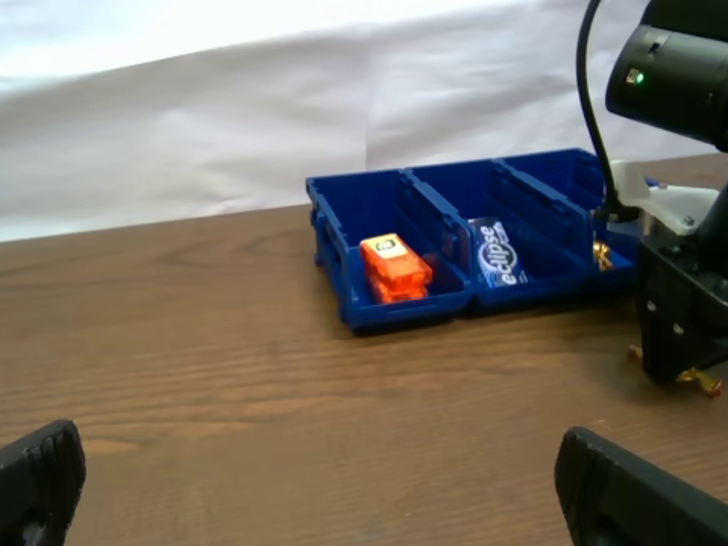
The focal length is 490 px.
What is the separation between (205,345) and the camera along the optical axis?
1.266 ft

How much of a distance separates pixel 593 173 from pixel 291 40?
34.2cm

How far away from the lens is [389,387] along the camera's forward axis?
0.351 metres

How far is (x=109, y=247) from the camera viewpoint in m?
0.524

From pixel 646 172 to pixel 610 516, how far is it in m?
0.744

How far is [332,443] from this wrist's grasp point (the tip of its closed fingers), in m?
0.222

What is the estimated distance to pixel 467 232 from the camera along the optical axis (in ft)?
1.257

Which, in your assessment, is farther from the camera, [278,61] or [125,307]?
[278,61]

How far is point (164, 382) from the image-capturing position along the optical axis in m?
0.347

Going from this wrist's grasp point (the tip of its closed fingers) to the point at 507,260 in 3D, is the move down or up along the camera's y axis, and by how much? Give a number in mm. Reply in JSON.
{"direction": "up", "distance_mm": 47}

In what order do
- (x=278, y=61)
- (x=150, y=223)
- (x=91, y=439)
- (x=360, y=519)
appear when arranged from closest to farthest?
(x=360, y=519) → (x=91, y=439) → (x=278, y=61) → (x=150, y=223)

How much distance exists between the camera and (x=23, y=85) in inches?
18.54

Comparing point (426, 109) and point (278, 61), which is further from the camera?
point (426, 109)

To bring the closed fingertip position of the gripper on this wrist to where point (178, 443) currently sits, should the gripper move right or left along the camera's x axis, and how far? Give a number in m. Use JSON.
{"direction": "left", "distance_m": 0.108}

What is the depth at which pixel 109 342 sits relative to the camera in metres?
0.385

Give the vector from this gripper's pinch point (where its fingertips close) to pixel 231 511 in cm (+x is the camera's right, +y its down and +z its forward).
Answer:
(-6.3, 9.6, 16.8)

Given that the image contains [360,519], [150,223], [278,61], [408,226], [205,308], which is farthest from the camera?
[150,223]

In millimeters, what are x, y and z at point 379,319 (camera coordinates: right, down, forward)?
(11, 36, 386)

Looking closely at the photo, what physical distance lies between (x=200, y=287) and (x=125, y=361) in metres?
0.113

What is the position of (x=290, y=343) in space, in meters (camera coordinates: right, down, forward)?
(-0.059, 0.057, 0.390)

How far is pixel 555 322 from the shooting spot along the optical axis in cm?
42.1

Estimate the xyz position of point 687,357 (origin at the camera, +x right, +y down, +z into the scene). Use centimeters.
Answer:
(20.0, 5.2, 32.7)

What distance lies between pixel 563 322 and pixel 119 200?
490mm

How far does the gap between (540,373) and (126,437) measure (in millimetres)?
288

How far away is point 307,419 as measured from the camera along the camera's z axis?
0.323 metres

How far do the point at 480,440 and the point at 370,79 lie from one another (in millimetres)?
422

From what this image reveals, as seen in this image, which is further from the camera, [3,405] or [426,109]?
[426,109]
